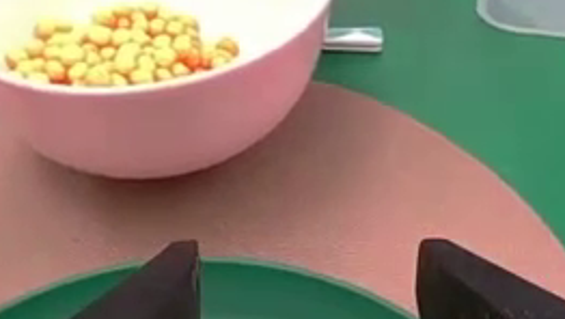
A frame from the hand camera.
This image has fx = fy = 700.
What's the distance from my viewpoint to point (70, 37)? Report lengths in centimetres.
36.7 cm.
delta depth point (494, 18) vs point (499, 287)? Report lengths in centimetres.
Something like 36.3 cm.
So which is further, point (520, 59) or point (484, 238)?
Point (520, 59) is further.
point (119, 31) further from lens than point (70, 123)
Yes.
How far do you reckon point (70, 123) is from point (484, 238)? Report lengths in centimetres.
That's roughly 19.2 cm.
Distance of point (520, 59) relative to point (70, 37)? Report lengths in centimetres.
Approximately 26.5 cm.
